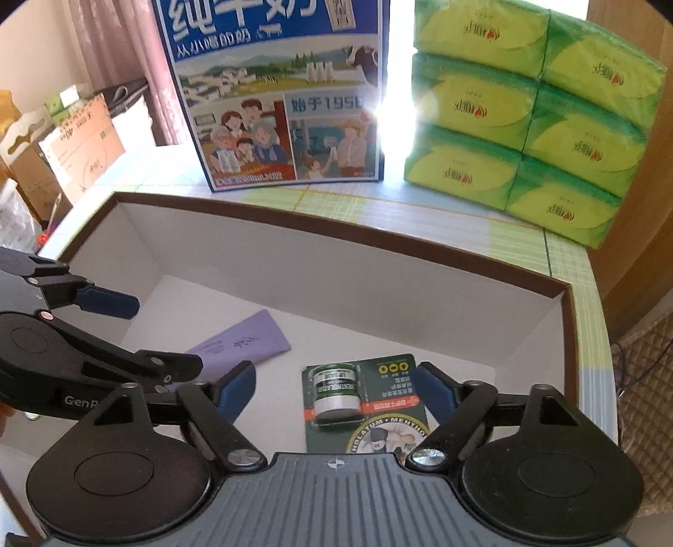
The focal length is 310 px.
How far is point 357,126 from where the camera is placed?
12.12 inches

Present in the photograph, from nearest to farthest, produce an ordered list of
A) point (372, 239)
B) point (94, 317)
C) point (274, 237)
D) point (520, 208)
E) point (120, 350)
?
point (120, 350) < point (372, 239) < point (274, 237) < point (94, 317) < point (520, 208)

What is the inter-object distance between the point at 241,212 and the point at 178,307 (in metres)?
0.149

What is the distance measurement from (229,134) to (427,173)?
0.767 feet

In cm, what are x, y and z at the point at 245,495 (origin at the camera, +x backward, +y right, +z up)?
(-4.5, -1.6, -3.6)

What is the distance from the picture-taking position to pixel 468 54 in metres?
0.217

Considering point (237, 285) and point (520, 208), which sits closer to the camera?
point (237, 285)

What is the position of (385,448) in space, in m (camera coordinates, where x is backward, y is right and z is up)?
(-0.201, 0.035, -0.111)

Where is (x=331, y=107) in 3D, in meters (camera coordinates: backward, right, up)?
(-0.289, -0.004, 0.191)

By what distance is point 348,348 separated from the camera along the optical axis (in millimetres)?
249

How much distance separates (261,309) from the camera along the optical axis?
0.274 meters

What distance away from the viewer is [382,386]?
8.97 inches

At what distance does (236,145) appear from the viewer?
32.5cm

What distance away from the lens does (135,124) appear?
1.047 metres

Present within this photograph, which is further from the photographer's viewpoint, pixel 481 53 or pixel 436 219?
pixel 436 219

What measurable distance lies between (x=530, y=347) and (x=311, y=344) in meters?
0.165

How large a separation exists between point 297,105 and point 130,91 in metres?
1.265

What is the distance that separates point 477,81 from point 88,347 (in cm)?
36.1

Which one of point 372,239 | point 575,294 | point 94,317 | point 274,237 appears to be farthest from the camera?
point 575,294

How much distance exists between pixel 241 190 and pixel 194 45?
19.9 cm

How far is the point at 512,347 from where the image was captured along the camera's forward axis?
19.3 centimetres

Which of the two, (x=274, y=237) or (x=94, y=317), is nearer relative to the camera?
(x=274, y=237)

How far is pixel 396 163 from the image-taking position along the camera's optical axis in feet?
1.232
